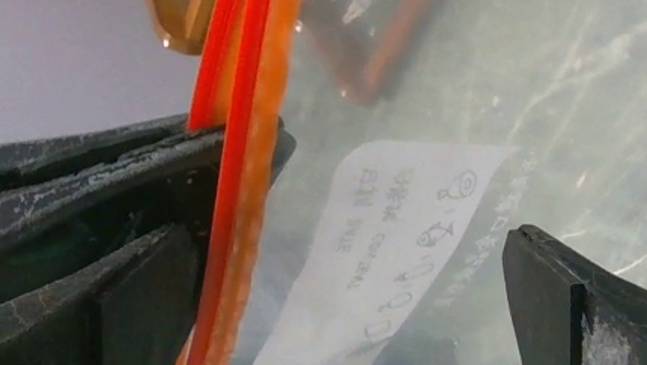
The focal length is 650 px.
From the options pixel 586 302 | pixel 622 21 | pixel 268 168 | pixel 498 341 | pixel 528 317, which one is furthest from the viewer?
pixel 498 341

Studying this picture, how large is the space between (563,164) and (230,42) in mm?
287

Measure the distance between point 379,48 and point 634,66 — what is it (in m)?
0.224

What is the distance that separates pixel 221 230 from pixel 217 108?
0.091ft

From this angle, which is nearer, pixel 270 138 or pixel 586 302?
pixel 586 302

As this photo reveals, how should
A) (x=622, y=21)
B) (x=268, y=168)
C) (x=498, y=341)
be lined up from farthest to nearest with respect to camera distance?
1. (x=498, y=341)
2. (x=622, y=21)
3. (x=268, y=168)

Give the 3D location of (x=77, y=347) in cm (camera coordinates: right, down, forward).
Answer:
(-3.5, 2.3, 9.6)

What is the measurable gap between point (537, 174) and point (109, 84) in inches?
16.49

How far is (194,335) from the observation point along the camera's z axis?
16.4 centimetres

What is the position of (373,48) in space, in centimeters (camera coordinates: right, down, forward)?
(4.1, -10.9, 52.4)

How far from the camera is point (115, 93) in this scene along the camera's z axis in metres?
0.636

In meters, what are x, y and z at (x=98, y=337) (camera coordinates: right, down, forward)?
(-0.034, 0.023, 0.103)

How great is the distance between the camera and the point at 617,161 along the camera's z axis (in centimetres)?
34.6

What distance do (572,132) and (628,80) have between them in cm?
4.5

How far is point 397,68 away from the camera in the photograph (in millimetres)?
513

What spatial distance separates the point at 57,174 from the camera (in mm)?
149

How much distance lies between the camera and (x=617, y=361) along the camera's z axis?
78mm

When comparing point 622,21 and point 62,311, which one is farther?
point 622,21

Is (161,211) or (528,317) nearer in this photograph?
(528,317)

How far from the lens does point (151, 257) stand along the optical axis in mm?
126

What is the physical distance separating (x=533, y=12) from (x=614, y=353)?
356 millimetres

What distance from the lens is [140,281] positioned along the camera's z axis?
0.396ft

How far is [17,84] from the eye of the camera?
0.596 metres
